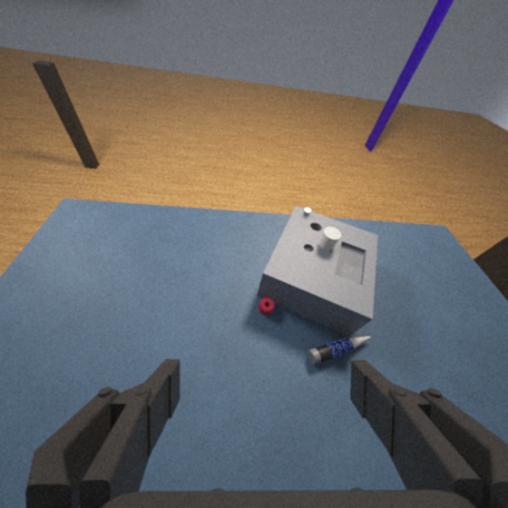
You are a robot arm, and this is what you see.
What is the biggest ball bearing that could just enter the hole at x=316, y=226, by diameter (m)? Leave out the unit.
0.018

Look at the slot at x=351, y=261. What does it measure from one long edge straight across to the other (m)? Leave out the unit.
0.035

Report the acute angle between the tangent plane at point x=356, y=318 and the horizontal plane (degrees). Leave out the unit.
90

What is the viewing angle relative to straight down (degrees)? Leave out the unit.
39

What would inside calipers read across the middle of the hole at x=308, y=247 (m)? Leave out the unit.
0.014

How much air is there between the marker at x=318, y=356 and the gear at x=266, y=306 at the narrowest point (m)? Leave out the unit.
0.063

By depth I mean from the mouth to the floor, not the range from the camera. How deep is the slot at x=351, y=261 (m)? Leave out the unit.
0.006

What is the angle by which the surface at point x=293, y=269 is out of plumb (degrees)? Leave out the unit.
90

